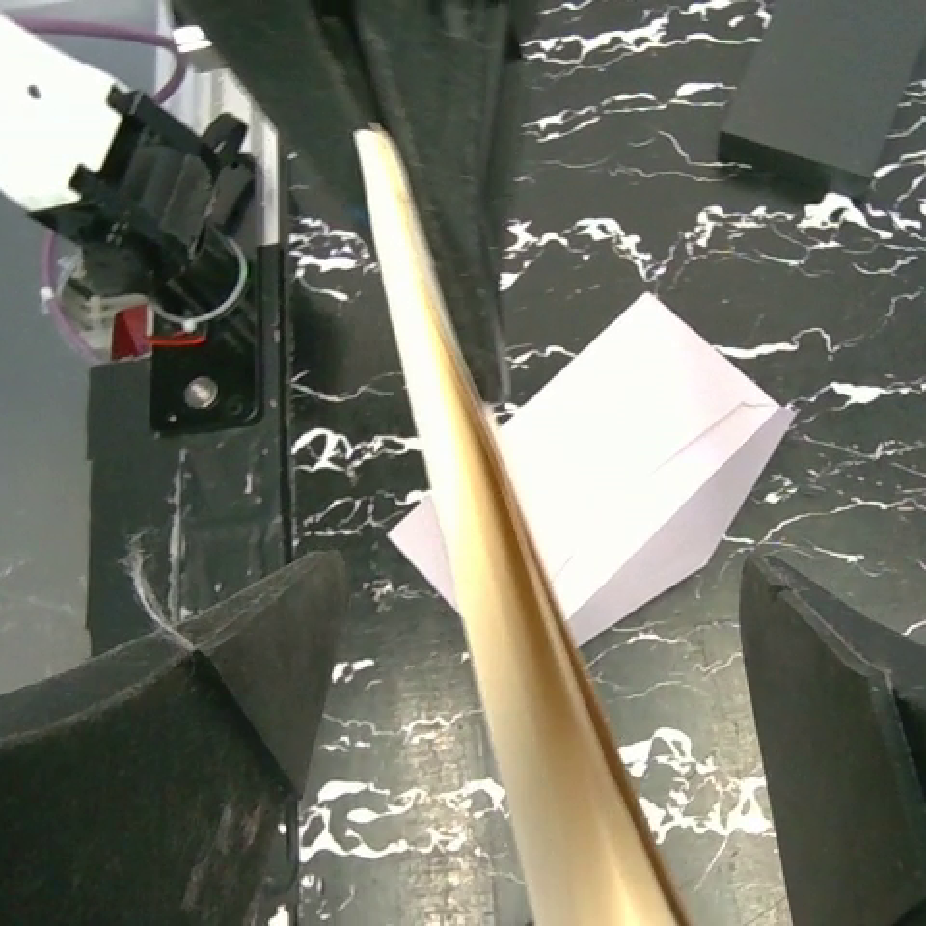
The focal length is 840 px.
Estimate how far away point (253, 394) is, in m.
0.520
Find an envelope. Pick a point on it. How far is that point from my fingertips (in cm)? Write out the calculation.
Where the fingertips would meet: at (535, 570), depth ≈ 14.9 cm
Envelope: at (637, 444), depth ≈ 50.0 cm
Ahead = object depth - fingertip depth = 50.0 - 14.9 = 35.1 cm
Right of the fingertips ≈ 4.2 cm
Down from the fingertips ≈ -3.4 cm
Total distance = √(ahead² + right² + down²) = √(35.1² + 4.2² + (-3.4)²) = 35.5 cm
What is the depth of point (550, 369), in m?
0.518
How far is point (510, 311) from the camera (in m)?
0.531
